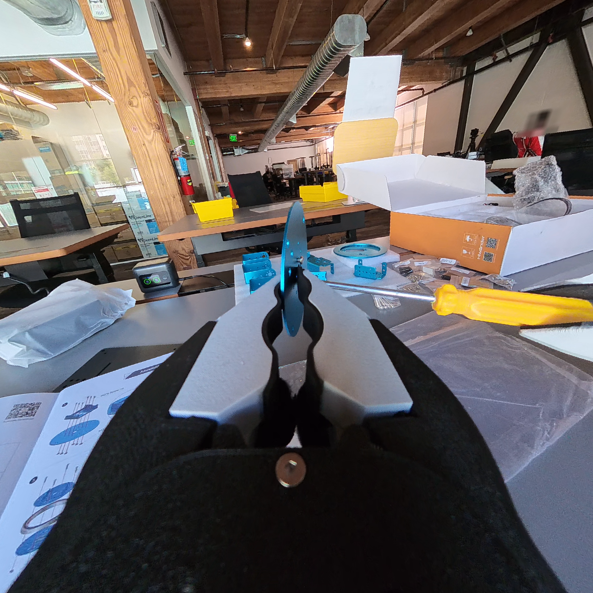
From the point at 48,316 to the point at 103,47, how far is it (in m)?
2.55

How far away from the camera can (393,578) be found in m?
0.04

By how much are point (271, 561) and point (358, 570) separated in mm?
14

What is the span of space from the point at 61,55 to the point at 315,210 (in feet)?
12.65

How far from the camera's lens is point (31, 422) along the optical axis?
0.809 feet

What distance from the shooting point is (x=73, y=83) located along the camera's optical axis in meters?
3.02

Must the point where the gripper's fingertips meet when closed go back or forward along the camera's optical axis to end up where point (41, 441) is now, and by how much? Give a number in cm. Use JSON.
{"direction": "forward", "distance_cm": 7.6}

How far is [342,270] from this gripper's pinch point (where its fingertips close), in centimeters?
38.6

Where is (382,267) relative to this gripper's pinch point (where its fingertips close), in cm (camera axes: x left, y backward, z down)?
(-16.4, -32.2, -4.1)

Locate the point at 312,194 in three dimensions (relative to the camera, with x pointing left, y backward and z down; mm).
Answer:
(-103, -1651, -675)

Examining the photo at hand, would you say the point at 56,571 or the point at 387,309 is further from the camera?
the point at 387,309

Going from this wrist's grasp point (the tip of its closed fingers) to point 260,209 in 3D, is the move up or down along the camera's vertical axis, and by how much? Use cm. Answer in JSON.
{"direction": "up", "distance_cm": 53.4}

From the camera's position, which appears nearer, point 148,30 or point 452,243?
point 452,243

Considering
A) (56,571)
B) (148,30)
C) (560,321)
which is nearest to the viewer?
(56,571)

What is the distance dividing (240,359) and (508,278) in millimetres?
493

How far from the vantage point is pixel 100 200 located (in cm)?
349.6

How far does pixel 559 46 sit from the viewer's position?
4691mm

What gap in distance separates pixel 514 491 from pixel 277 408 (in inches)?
6.81

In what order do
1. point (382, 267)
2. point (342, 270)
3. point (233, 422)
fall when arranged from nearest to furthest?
point (233, 422), point (382, 267), point (342, 270)

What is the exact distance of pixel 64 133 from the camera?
3170 mm

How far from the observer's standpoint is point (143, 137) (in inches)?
81.02

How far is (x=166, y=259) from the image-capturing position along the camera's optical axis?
1.785 ft

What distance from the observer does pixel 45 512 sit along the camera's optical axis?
0.18m

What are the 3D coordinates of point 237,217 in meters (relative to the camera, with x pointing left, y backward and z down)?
(0.332, -1.410, -0.447)

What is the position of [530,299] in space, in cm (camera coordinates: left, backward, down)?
(-11.5, -12.3, 0.2)

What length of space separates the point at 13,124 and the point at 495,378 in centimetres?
510.4

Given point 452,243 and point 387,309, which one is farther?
point 452,243
